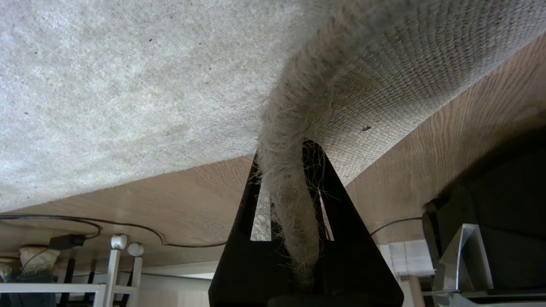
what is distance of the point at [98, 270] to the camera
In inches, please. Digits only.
66.2
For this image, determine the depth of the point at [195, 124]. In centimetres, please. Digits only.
39.1
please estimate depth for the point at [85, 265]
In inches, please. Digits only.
59.1
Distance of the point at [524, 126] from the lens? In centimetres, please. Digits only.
45.7
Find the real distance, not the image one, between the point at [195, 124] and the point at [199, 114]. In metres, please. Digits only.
0.025
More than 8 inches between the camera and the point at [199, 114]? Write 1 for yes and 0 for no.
1
